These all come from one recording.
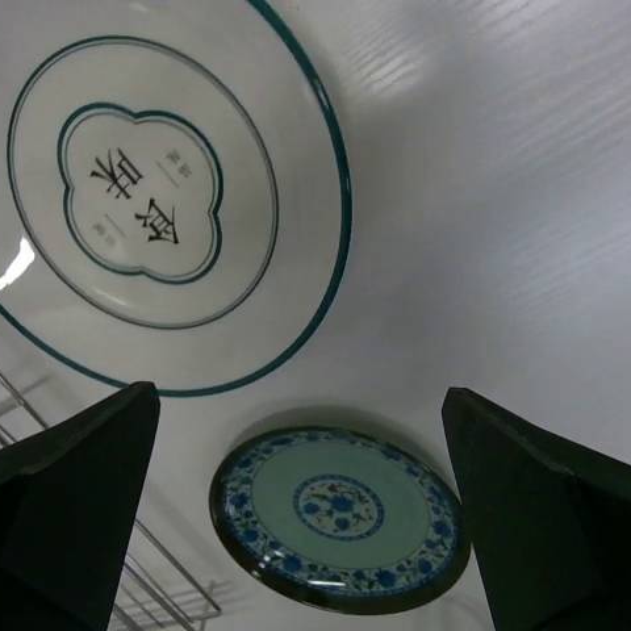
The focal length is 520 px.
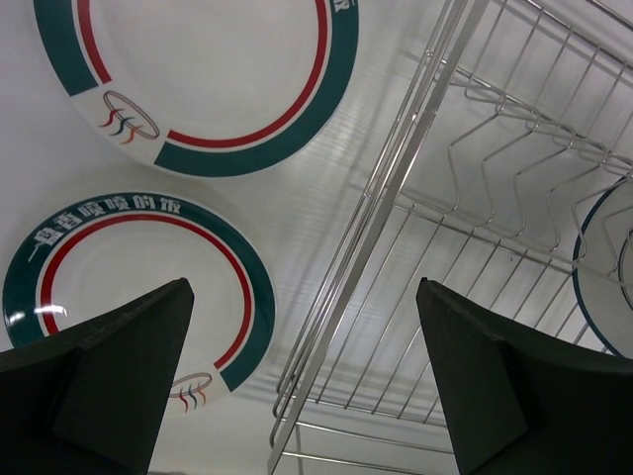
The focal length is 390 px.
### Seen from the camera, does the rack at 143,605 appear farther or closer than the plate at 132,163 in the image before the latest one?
farther

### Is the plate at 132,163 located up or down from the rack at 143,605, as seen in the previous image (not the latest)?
up

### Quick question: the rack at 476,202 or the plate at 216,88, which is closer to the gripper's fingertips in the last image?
the plate

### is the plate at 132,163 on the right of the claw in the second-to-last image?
no

